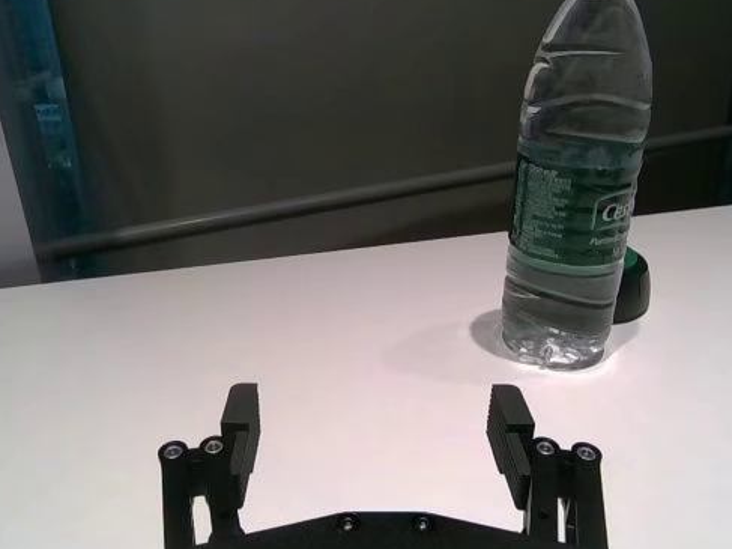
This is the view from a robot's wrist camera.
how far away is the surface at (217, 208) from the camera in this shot around 87.4cm
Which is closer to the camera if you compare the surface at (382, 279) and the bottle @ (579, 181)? the bottle @ (579, 181)
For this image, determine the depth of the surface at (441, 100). around 93.6cm
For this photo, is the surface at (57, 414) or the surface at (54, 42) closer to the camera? the surface at (57, 414)
